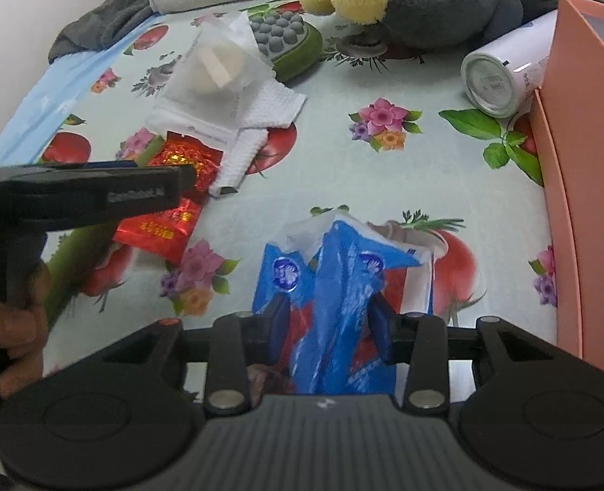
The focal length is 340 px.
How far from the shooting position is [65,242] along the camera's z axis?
25.1 cm

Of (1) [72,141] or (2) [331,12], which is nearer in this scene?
(2) [331,12]

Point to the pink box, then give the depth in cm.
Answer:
[599, 164], 12.0 cm

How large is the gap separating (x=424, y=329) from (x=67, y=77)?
757mm

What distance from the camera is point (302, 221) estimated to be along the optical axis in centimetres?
23.5

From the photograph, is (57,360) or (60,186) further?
(57,360)

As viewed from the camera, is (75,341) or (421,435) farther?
(75,341)

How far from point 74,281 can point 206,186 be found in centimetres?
15.0

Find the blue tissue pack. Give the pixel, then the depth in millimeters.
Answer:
[336,284], 132 millimeters

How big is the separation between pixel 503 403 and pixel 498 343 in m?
0.026

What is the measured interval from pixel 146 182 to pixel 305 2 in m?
0.278

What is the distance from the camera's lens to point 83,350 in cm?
22.7

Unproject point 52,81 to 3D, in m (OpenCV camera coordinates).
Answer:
(-0.559, -0.338, 0.537)

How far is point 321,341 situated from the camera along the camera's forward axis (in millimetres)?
123

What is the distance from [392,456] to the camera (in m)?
0.044

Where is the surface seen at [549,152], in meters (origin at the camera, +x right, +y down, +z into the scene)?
(0.171, -0.062, 0.186)

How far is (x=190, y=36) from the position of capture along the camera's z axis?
411 millimetres

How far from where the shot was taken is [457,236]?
204 mm

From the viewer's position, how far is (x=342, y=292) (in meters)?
0.130
